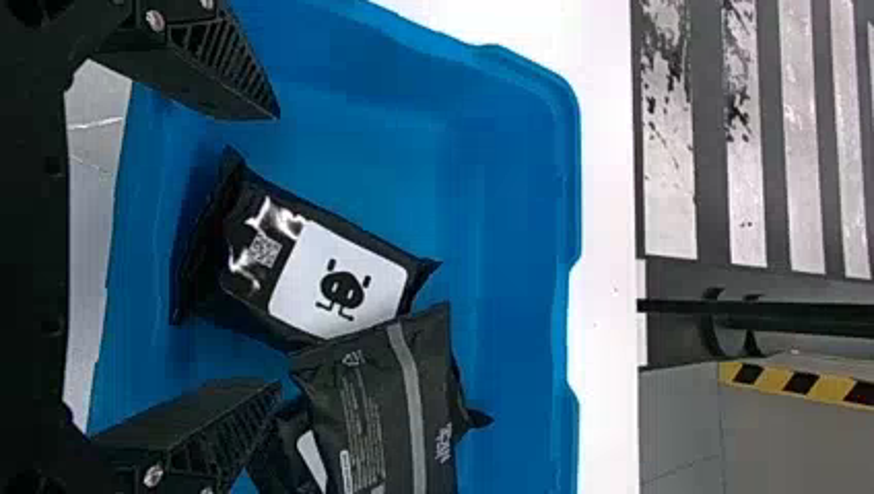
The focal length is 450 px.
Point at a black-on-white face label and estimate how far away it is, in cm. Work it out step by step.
Position in the image: (339, 293)
Endpoints: (318, 333), (361, 247)
Span in the image = sqrt((361 - 318)^2 + (333 - 247)^2) = 96 px
Actual span ≈ 5.2 cm
Distance = focal length * actual span / span in the image = 450 * 5.2 / 96 = 24.4 cm
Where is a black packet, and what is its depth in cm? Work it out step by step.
Position in the image: (277, 256)
Endpoints: (259, 337), (330, 212)
Span in the image = sqrt((330 - 259)^2 + (337 - 212)^2) = 144 px
Actual span ≈ 7.3 cm
Distance = focal length * actual span / span in the image = 450 * 7.3 / 144 = 22.8 cm
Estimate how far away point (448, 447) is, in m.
0.26
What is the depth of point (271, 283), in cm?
21.9
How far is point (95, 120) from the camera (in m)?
0.22
